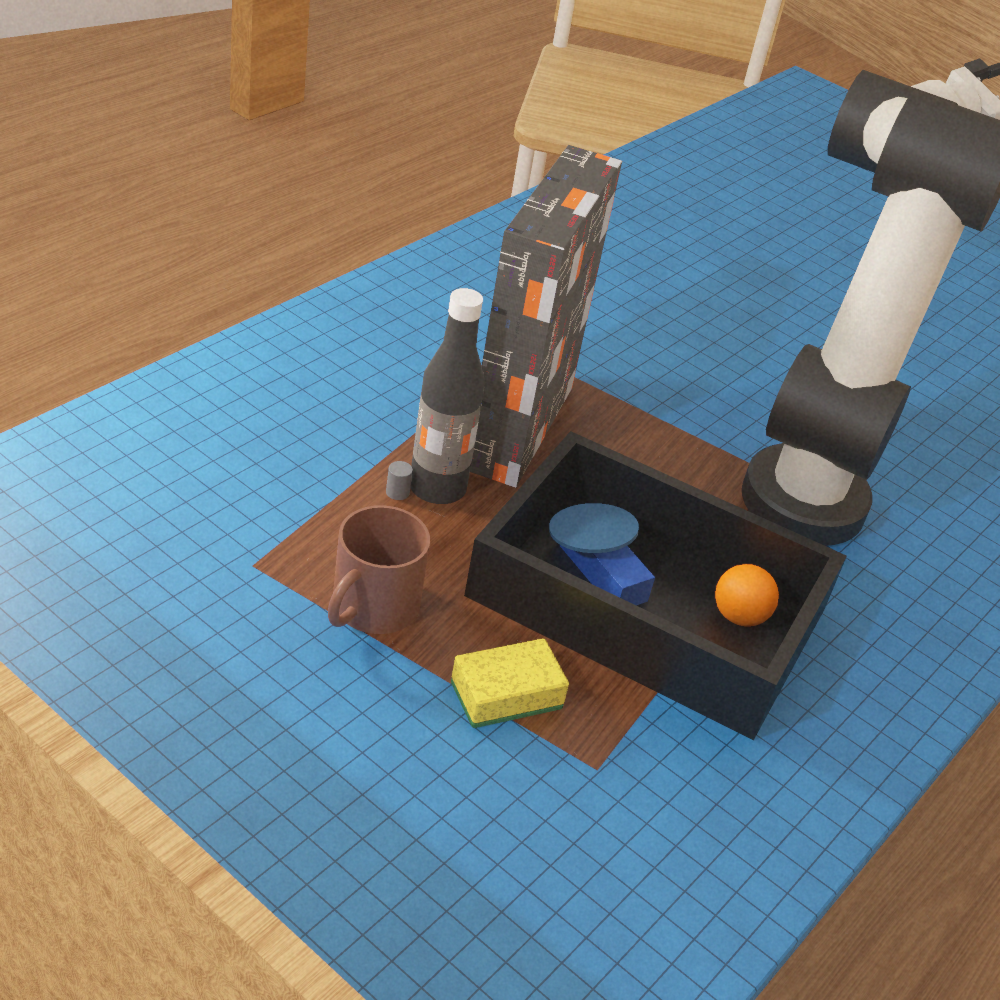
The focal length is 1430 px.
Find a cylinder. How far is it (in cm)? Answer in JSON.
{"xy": [399, 480], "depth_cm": 143.3}
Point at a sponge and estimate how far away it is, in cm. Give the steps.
Position in the image: (509, 682)
Endpoints: (456, 693), (561, 671)
Apparent size = √((561 - 456)² + (693 - 671)²) = 107 px
Physical size ≈ 9.4 cm
Distance = focal length × physical size / apparent size = 1430 × 9.4 / 107 = 125.6 cm
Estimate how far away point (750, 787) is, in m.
1.239
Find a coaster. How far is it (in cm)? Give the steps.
Position in the image: (593, 528)
Endpoints: (549, 528), (638, 528)
Apparent size = 638 - 549 = 89 px
Physical size ≈ 8.6 cm
Distance = focal length × physical size / apparent size = 1430 × 8.6 / 89 = 138.2 cm
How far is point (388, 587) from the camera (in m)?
1.271
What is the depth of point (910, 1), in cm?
395.1
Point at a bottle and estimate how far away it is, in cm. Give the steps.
Position in the image: (450, 406)
Endpoints: (421, 391), (481, 400)
Apparent size = √((481 - 421)² + (400 - 391)²) = 61 px
Physical size ≈ 5.9 cm
Distance = focal length × physical size / apparent size = 1430 × 5.9 / 61 = 138.3 cm
